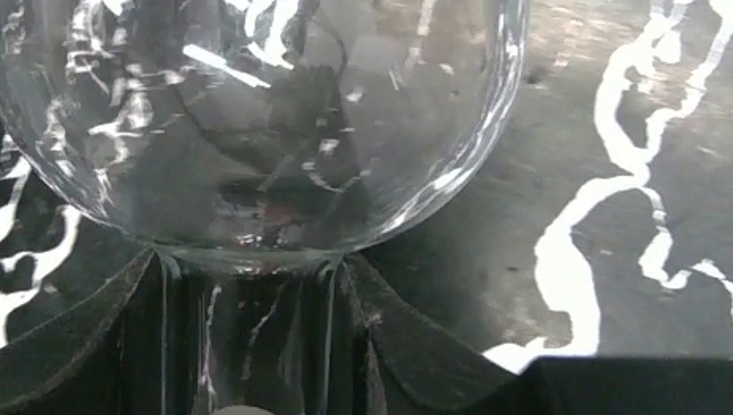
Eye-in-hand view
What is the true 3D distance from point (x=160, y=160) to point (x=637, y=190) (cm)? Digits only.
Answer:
11.3
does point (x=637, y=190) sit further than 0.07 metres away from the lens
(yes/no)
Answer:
yes
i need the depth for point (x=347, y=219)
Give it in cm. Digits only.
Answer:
10.7
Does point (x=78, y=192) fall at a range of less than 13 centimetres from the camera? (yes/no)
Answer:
yes
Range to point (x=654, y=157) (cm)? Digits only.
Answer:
16.3
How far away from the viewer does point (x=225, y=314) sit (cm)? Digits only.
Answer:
11.9
